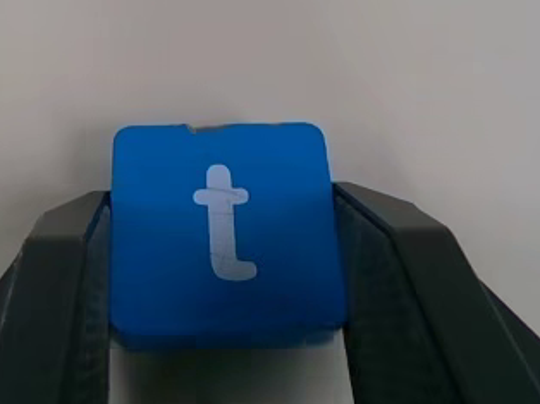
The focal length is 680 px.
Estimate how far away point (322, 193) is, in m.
0.095
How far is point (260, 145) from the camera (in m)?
0.099
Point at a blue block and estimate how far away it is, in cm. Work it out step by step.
Position in the image: (224, 232)
Edges: (225, 128), (229, 346)
Apparent size = √((229 - 225)² + (346 - 128)²) = 218 px
Physical size ≈ 3.1 cm
Distance from the camera = focal length × physical size / apparent size = 680 × 3.1 / 218 = 9.7 cm
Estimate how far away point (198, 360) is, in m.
0.103
